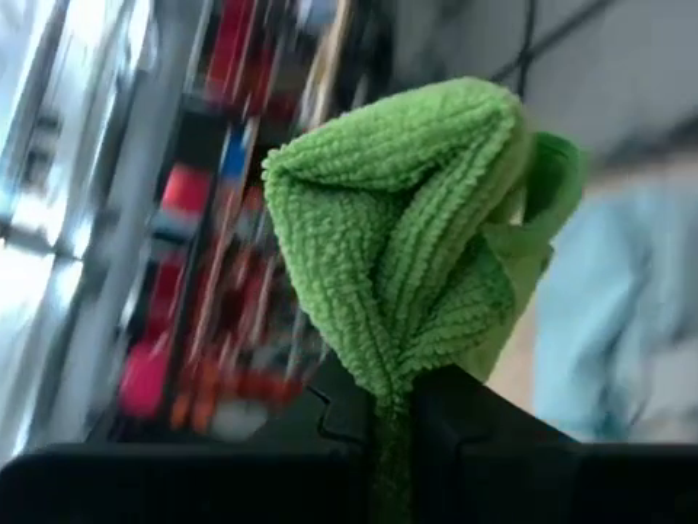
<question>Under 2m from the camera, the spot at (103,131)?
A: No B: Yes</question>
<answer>A</answer>
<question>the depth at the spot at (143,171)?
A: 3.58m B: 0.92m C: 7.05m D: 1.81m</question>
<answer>A</answer>
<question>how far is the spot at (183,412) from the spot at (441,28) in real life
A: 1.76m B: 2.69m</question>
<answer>B</answer>
